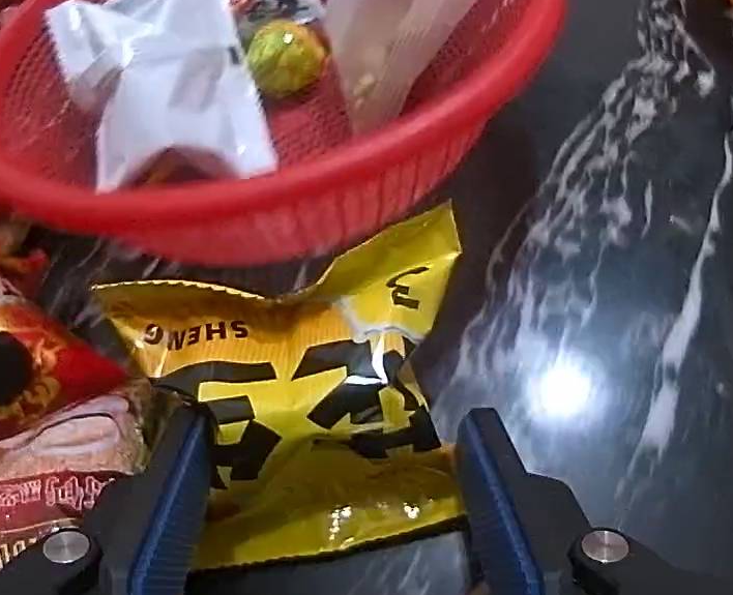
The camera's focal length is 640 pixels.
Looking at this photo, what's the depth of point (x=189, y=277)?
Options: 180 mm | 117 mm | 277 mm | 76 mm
180 mm

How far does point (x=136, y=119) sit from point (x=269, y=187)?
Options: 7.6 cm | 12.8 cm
7.6 cm

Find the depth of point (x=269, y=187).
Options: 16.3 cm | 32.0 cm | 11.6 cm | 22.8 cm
11.6 cm

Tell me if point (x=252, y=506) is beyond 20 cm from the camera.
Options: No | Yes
No

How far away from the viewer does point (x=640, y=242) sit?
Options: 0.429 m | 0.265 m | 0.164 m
0.164 m

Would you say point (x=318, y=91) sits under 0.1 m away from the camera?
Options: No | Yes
No

